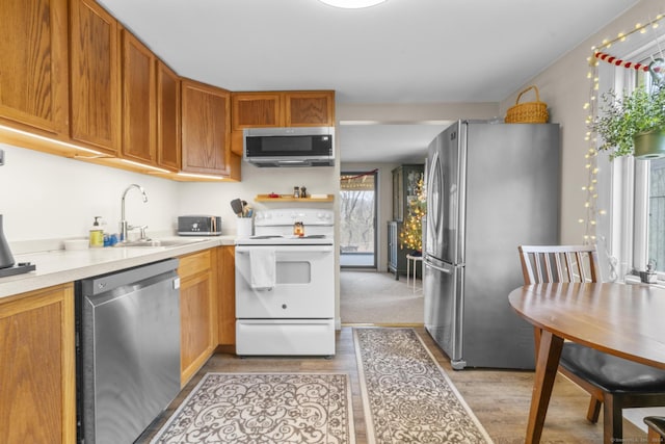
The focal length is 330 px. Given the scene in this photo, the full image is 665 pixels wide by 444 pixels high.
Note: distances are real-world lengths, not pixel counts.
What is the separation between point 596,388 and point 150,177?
320 cm

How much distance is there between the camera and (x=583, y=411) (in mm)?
1955

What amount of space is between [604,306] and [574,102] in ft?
5.58

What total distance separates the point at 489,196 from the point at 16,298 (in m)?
2.57

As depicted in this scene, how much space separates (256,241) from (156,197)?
41.5 inches

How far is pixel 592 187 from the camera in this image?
7.08ft

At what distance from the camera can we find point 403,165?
6270 mm

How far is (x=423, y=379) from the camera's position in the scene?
7.68ft

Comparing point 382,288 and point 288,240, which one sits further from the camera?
point 382,288

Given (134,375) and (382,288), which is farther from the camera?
(382,288)

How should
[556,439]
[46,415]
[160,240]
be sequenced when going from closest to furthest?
[46,415] < [556,439] < [160,240]

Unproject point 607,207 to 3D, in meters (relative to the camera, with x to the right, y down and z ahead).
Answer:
(1.68, -0.09, 2.04)

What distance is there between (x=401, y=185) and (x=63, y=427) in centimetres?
578

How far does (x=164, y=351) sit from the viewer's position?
179cm

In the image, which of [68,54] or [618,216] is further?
[618,216]

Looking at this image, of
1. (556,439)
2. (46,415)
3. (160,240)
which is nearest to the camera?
(46,415)

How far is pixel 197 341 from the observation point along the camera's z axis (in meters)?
2.36

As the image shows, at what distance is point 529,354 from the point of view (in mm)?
2447

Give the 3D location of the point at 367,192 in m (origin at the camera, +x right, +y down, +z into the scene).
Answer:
(0.75, -0.63, 7.20)

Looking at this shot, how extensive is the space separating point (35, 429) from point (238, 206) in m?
2.19

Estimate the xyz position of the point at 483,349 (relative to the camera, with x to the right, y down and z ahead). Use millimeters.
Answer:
(1116, 944, 2469)

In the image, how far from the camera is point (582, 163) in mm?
2242

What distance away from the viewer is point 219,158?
2.98m
